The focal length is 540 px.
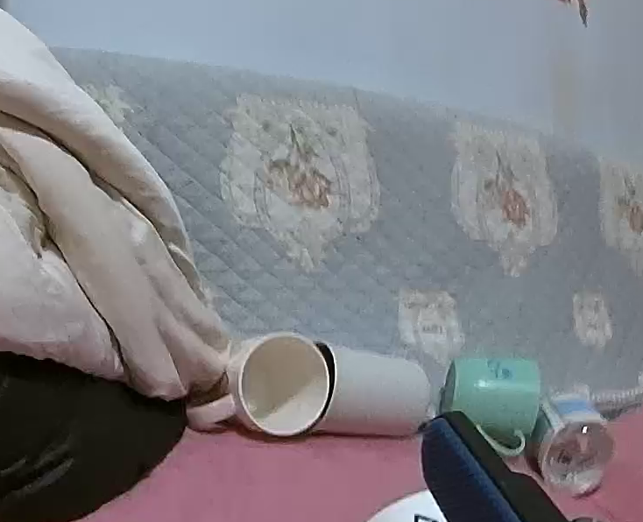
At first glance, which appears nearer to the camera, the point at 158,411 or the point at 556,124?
the point at 158,411

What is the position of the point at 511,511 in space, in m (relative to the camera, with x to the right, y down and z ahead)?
(0.034, 0.041, 0.079)

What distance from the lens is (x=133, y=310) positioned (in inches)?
12.73

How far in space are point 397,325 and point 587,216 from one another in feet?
1.242

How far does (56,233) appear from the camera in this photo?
30.1 cm

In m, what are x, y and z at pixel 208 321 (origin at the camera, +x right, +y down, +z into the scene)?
(-0.086, 0.047, 0.403)

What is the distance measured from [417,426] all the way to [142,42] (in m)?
0.560

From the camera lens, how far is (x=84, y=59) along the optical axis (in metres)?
0.551

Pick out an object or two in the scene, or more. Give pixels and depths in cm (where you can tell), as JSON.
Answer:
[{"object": "green mug", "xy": [496, 397], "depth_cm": 49.4}, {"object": "clear jar", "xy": [574, 447]}]

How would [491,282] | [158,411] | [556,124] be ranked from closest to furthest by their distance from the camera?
[158,411] → [491,282] → [556,124]

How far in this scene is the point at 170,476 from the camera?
0.326m

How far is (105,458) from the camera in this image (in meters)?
0.282

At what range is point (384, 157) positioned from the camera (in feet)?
2.140

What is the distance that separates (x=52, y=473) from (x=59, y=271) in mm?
120

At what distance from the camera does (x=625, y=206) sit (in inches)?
31.26

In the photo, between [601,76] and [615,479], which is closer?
[615,479]

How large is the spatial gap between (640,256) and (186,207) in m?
0.729

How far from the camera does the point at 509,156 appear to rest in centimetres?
71.4
